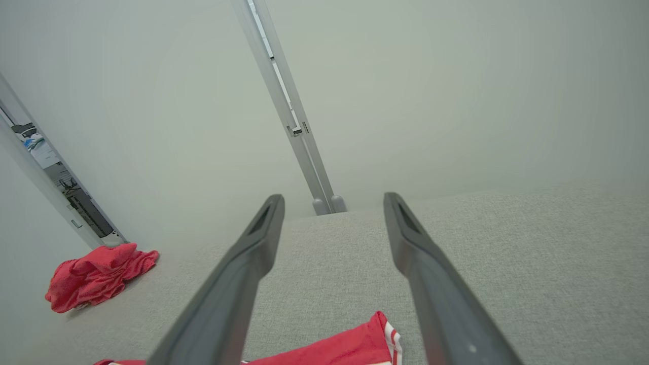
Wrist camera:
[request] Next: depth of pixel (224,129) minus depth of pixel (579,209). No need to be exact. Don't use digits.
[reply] Four hundred ninety-seven millimetres
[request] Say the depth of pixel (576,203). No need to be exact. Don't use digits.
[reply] Three hundred thirty millimetres
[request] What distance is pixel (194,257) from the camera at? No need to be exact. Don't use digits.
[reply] Five hundred sixteen millimetres
